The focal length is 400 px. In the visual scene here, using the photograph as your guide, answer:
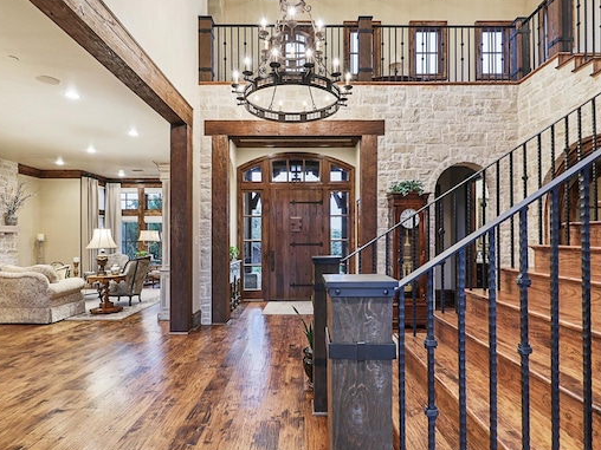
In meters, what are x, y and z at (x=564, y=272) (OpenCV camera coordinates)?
(1.84, 0.33, 2.73)

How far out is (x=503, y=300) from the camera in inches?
109

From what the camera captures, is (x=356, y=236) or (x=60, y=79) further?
(x=356, y=236)

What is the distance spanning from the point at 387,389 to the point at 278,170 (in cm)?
617

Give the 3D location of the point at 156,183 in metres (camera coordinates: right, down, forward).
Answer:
(-3.90, -1.11, 10.86)

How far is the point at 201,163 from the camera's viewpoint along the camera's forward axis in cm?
549

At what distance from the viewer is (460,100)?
18.1 feet

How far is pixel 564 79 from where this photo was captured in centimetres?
465

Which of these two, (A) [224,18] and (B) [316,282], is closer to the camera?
(B) [316,282]

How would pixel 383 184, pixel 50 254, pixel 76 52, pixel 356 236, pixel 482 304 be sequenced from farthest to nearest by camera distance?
pixel 50 254 → pixel 356 236 → pixel 383 184 → pixel 76 52 → pixel 482 304

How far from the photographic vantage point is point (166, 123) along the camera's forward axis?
19.4 ft

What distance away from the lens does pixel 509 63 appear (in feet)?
19.1

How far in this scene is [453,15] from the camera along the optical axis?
7.97m

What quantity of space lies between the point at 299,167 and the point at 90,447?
5.60 metres

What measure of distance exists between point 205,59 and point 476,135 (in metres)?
3.87

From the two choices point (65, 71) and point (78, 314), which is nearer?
point (65, 71)

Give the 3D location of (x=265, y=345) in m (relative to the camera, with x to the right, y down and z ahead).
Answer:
(-0.38, 1.31, 4.28)

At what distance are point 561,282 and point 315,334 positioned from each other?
5.19ft

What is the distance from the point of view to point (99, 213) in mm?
10495

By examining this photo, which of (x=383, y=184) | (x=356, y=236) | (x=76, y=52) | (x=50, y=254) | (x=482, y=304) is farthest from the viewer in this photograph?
(x=50, y=254)

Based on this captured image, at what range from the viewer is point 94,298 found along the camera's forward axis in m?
8.27

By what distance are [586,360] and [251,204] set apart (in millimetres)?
6210

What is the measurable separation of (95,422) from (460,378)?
2.30 metres
